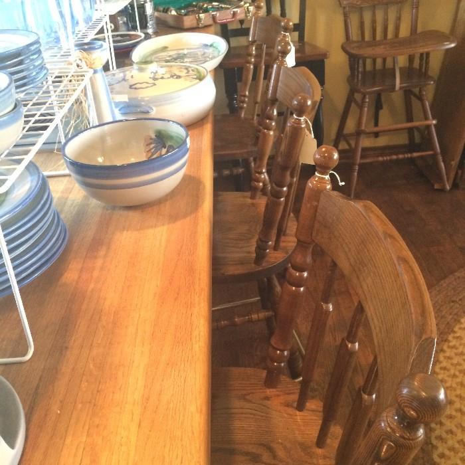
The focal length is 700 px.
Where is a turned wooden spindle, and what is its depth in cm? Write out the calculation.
Position in the image: (299, 265)
Endpoints: (269, 386), (327, 145)
Size in the image = sqrt((327 - 269)^2 + (386 - 145)^2) = 248 px
Real size: about 43.6 cm
Distance = focal length * real size / size in the image = 700 * 43.6 / 248 = 123.1 cm
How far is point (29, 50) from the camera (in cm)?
114.3
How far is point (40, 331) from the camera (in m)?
1.090
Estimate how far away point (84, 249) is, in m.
1.242
